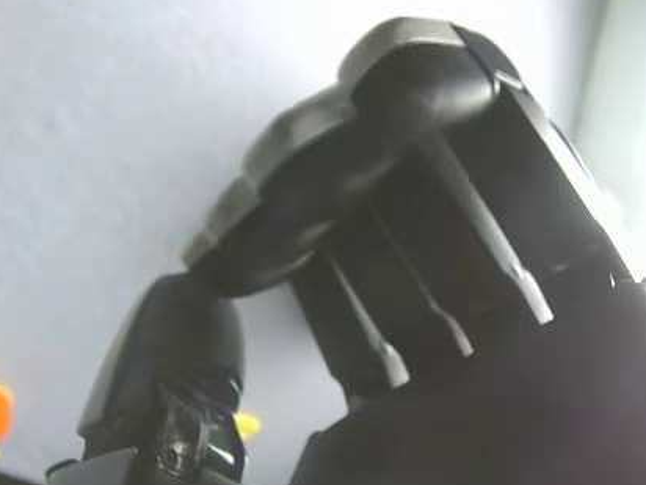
**Question:** Checking: how far is the surface at (552, 8) from the surface at (643, 151)? Reply in plain English.
**Answer:** Estimated: 15.3cm.

**Question:** which one closer to camera, the surface at (61, 286) or the surface at (13, 423)? Reply in plain English.
**Answer:** The surface at (61, 286) is the nearer one.

**Question:** The surface at (643, 151) or the surface at (52, 96): which one is nearer the camera? Reply in plain English.
**Answer:** The surface at (52, 96) is nearer the lens.

**Question:** depth from camera for the surface at (588, 7)
Reply in plain English.
**Answer:** Maybe 38.6cm.

**Question:** Where along the depth axis is the surface at (552, 8), counting from the camera? Reply in plain English.
**Answer:** Its depth is about 37.2cm.

**Question:** Quick one: depth of the surface at (16, 297)? Reply in plain English.
**Answer:** Around 34.1cm.

